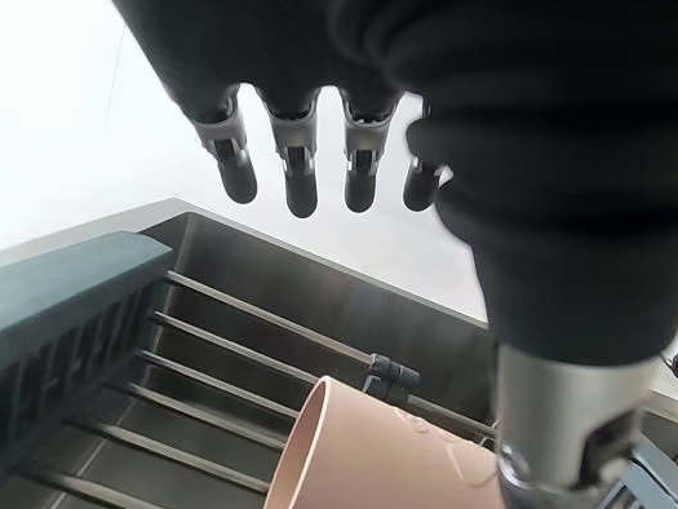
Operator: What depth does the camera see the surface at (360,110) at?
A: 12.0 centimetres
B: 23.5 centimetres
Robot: A
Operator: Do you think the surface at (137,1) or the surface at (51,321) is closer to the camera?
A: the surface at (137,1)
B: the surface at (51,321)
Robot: A
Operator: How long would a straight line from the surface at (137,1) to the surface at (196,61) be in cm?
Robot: 1.5 centimetres
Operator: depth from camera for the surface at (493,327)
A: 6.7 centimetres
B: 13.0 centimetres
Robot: A
